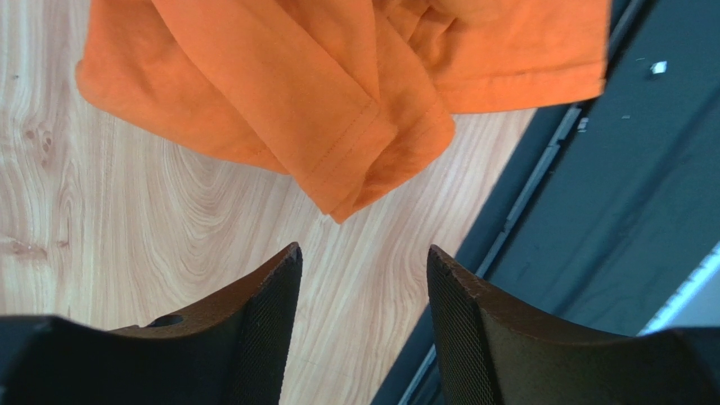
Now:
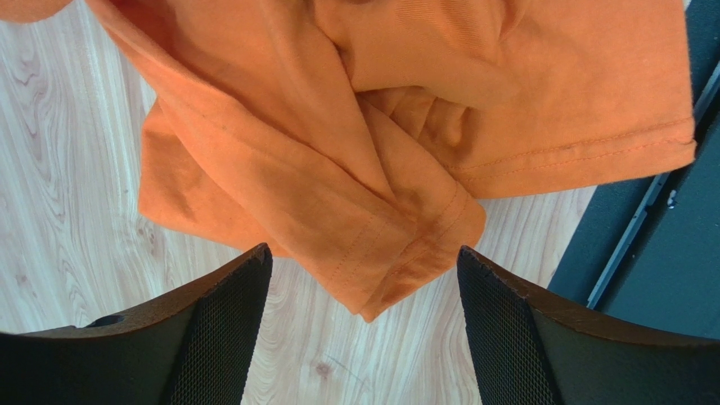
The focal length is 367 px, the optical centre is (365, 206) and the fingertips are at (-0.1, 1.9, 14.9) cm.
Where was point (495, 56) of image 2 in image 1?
out of view
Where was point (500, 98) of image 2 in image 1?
[481, 20]
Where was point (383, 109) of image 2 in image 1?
[382, 9]
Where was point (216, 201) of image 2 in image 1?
[184, 80]
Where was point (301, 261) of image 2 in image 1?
[282, 152]
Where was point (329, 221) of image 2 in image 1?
[318, 114]
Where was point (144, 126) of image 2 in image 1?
out of view
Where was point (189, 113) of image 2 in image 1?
out of view
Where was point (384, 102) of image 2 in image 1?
[385, 3]
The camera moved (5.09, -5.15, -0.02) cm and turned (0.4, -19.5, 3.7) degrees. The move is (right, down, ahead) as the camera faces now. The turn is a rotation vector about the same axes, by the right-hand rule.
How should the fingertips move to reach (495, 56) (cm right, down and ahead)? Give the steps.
Match in image 1: out of view, so can't triangulate
Depth by eye ≈ 13.7 cm
Right of the camera = (x - centre x) × depth / focal length = (495 - 365) × 13.7 / 367 = 4.9 cm
Down from the camera = (y - centre y) × depth / focal length = (56 - 206) × 13.7 / 367 = -5.6 cm
From the fingertips = (right, down, depth) - fingertips = (4.9, -5.6, 13.7) - (-0.1, 1.9, 14.9) = (5.0, -7.5, -1.2) cm
Would closing now pinch that exact spot? no
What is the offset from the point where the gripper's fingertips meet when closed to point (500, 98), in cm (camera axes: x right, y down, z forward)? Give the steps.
Match in image 1: (481, 20)
Lens distortion: small
Corrected for the turn = (481, 20) rotated by (-0.4, 19.5, -3.7) degrees = (625, -24)
Shift in x = 625 - 500 = 125 px
Pixels from centre = 625 - 365 = 260 px
Depth = (focal length × move right - pixels from centre × move ahead) / shift = (367 × 5.09 - 260 × (-0.02)) / 125 = (1868.03 - (-5.2)) / 125 = 1873.23 / 125 = 15.0 cm
Right of the camera = (x - centre x) × depth / focal length = (500 - 365) × 15.0 / 367 = 5.5 cm
Down from the camera = (y - centre y) × depth / focal length = (98 - 206) × 15.0 / 367 = -4.4 cm
From the fingertips = (right, down, depth) - fingertips = (5.5, -4.4, 15.0) - (-0.1, 1.9, 14.9) = (5.6, -6.3, 0.1) cm
Would closing now pinch that exact spot? no
